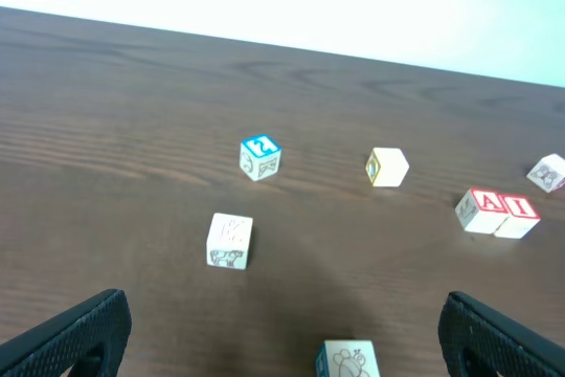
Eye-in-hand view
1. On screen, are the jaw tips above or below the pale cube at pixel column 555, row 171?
below
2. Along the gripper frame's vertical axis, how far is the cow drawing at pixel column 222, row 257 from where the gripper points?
down: 8.4 cm
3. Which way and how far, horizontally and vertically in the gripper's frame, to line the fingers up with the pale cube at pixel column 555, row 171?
right: 30.7 cm / down: 7.6 cm
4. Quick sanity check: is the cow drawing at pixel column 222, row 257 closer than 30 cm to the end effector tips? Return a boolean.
true
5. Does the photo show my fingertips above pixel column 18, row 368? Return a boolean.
true
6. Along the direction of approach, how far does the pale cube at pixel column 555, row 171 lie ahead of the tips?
27.8 cm
